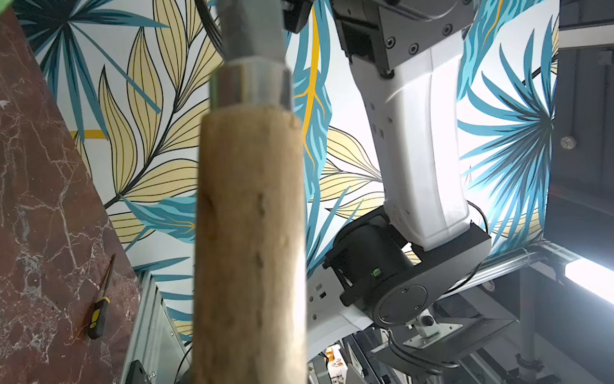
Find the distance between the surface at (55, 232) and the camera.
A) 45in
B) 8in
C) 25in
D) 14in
D)
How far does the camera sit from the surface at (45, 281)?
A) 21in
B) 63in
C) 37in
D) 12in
D)
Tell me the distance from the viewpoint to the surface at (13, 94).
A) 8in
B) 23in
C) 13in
C)
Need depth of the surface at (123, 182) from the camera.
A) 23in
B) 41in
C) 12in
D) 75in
A)
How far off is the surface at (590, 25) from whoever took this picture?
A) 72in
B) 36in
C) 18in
A)
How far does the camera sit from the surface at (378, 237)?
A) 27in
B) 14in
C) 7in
B)
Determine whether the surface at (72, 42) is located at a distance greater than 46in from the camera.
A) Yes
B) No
B)
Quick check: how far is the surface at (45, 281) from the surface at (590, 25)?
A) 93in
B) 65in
A)
